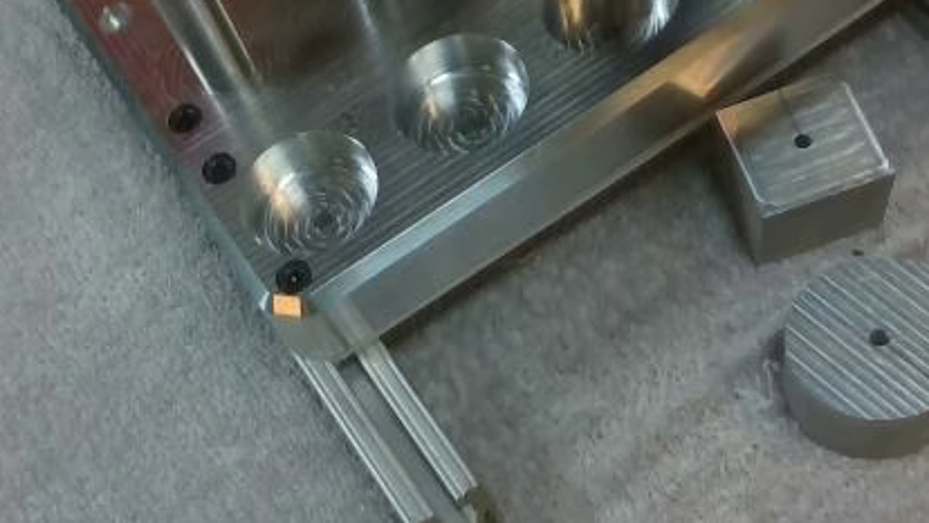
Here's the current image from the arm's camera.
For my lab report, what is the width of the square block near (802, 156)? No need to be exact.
I'd estimate 0.04 m.
